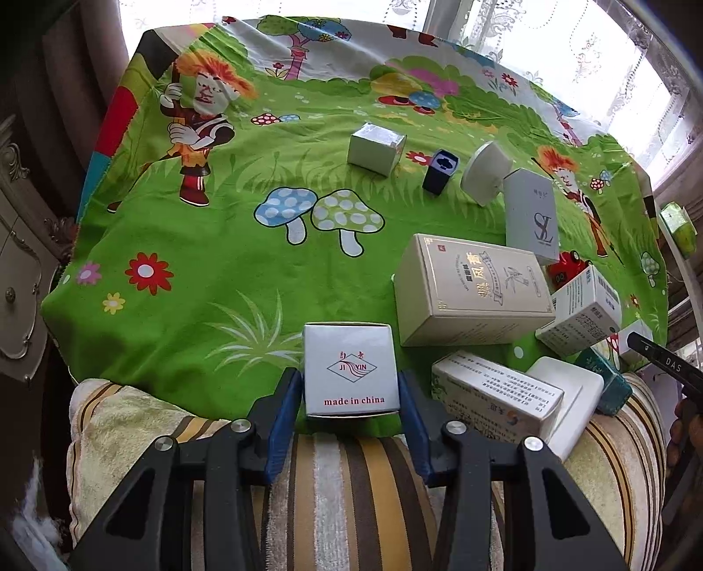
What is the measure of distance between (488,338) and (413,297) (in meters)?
0.065

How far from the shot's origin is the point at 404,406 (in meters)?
0.097

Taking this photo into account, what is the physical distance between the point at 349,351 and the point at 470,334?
82 mm

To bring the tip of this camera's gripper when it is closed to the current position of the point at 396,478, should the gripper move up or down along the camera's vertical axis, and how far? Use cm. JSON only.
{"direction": "down", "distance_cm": 3.7}

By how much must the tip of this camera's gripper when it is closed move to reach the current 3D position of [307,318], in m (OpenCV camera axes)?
(-0.024, -0.026, 0.034)

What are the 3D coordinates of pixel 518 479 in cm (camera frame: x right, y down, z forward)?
(4.9, 5.0, 5.3)

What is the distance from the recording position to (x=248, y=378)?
13.9 cm

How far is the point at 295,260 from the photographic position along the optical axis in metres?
0.181

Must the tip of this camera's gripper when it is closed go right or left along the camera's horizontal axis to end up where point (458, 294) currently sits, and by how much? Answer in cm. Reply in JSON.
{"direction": "right", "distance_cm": 5.7}

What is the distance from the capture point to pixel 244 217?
189 millimetres

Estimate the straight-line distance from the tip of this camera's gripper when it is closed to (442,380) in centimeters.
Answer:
5.3

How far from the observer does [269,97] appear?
281 mm

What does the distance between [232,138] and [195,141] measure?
0.139ft

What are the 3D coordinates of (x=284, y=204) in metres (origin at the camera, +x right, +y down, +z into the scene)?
(-0.049, -0.080, 0.203)

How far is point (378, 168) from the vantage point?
0.235 m

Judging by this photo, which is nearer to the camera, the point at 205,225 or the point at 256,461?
the point at 256,461

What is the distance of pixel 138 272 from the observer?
0.138 m

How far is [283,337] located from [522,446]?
13.4 cm

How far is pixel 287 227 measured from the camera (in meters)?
0.192

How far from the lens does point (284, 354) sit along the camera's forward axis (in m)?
0.152

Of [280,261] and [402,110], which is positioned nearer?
[280,261]

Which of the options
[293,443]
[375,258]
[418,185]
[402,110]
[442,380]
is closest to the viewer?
[293,443]

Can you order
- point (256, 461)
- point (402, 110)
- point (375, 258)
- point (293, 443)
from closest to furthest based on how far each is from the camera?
point (256, 461) → point (293, 443) → point (375, 258) → point (402, 110)

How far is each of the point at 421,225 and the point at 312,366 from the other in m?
0.162

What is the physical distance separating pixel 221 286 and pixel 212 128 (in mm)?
218

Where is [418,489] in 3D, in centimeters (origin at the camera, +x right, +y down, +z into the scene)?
(2.9, 7.5, 8.8)

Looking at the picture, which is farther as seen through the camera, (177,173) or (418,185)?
(418,185)
